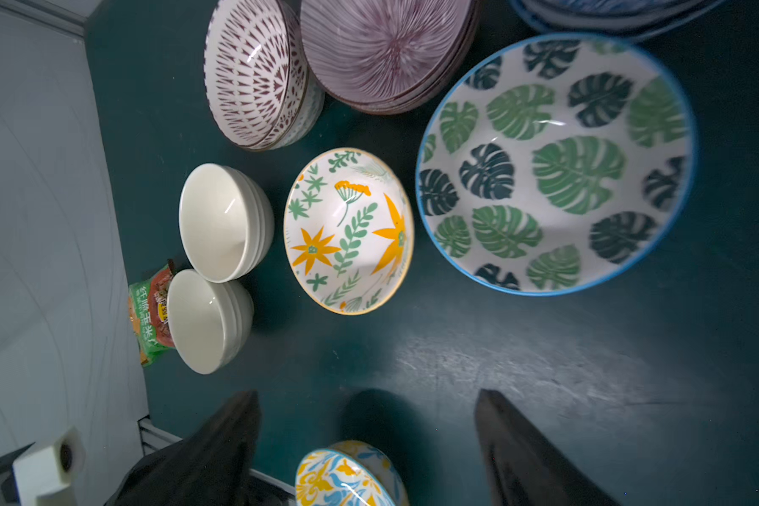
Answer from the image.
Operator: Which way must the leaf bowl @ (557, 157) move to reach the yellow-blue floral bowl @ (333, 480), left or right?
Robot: left
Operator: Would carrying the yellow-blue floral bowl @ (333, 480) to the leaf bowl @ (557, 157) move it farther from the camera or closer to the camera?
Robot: closer
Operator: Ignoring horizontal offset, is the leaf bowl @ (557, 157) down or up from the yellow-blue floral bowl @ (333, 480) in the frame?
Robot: up
